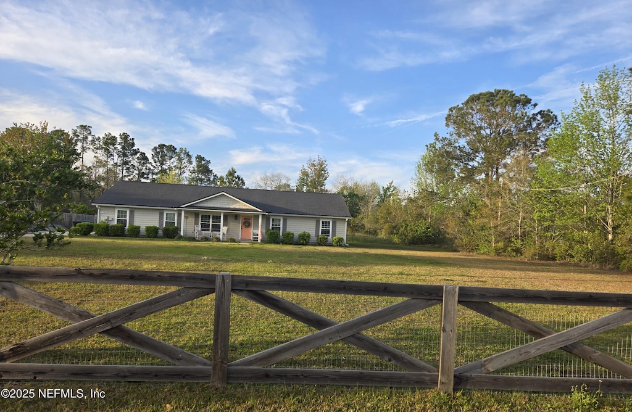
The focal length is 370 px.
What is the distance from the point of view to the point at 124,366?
11.3 feet

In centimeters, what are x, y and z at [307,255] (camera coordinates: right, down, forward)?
(-44, 242, 1788)

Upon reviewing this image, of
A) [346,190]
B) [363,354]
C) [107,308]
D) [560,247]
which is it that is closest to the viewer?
[363,354]

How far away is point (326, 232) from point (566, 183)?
637 inches

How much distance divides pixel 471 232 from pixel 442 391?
27.0 meters

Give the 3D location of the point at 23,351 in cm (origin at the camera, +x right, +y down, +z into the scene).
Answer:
(-265, 132, 333)

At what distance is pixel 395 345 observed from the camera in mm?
5031

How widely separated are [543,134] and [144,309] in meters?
39.2

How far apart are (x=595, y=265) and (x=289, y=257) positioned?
16.0m

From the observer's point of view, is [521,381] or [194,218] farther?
[194,218]

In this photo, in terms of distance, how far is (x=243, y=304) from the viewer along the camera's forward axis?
6.87 metres

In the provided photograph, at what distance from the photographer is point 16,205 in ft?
23.7

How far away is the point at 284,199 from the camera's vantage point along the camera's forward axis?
103 feet

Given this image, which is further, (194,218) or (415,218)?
(415,218)

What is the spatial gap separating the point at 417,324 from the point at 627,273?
16.8 m

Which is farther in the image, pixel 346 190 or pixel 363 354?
pixel 346 190

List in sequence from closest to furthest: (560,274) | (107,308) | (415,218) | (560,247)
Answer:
(107,308) < (560,274) < (560,247) < (415,218)

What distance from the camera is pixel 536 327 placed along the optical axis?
3.44 m

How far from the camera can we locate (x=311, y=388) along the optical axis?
3527mm

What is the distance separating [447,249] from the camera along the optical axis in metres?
31.8

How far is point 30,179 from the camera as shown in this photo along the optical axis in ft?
23.5

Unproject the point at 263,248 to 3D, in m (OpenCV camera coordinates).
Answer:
(-3.03, 2.46, 21.06)

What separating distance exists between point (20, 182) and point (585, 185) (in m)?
20.1
